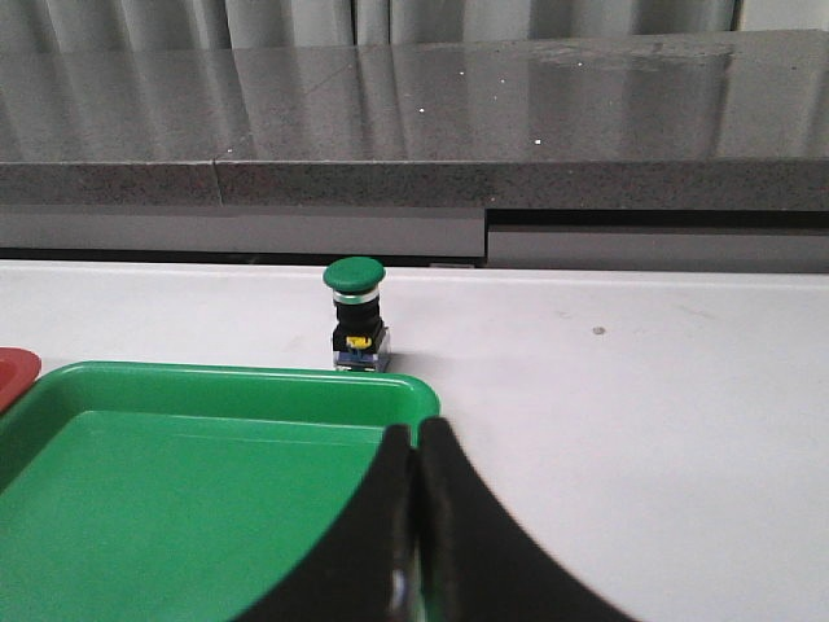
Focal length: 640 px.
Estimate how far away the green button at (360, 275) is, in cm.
38.4
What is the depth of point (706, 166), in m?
0.469
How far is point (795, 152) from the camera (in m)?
0.472
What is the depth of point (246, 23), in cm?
112.8
